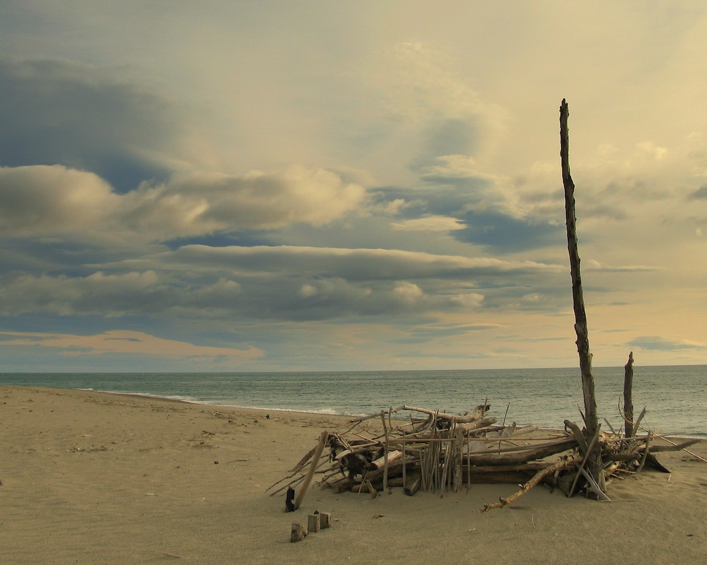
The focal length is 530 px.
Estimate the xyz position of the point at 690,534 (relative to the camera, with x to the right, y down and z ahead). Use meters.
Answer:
(4.02, 3.01, 6.28)

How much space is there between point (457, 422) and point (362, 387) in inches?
2388

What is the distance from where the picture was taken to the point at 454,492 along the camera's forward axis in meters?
7.71

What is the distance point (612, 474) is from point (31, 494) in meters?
9.71

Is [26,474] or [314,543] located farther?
[26,474]

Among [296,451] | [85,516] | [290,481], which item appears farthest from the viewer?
[296,451]

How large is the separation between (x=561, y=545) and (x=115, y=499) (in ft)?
22.8

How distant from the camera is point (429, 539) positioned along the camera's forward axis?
625 centimetres

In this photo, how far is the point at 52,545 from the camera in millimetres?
6477

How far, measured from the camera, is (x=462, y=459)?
309 inches

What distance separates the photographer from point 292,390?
6144 centimetres

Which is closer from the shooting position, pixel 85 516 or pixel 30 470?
pixel 85 516

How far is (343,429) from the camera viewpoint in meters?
19.0

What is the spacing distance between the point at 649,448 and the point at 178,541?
796 cm

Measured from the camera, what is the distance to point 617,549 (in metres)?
5.91

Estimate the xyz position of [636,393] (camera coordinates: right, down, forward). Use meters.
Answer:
(26.09, 10.21, 48.53)

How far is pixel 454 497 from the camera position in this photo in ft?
24.7

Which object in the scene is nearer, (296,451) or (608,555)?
(608,555)

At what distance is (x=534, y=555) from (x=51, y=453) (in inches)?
458

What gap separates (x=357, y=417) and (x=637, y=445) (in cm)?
1650

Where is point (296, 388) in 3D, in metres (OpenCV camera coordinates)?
(-7.21, 13.47, 67.06)

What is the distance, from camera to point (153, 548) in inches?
249

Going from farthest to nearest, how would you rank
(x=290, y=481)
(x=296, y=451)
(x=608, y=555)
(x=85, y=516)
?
(x=296, y=451)
(x=290, y=481)
(x=85, y=516)
(x=608, y=555)
